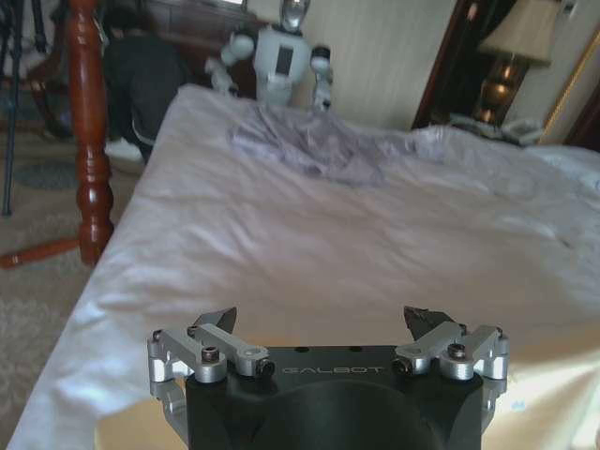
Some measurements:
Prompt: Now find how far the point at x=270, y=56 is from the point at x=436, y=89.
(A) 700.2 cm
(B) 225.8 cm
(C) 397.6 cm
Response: (B)

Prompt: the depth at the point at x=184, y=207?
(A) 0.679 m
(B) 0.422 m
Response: (A)

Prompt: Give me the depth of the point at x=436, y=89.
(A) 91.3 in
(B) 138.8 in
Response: (B)

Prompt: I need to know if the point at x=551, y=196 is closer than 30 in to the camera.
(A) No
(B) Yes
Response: (A)

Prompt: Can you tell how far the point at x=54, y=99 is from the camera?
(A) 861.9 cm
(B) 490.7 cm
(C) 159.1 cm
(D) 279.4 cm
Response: (D)

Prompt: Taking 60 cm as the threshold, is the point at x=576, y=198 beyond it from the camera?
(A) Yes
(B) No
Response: (A)

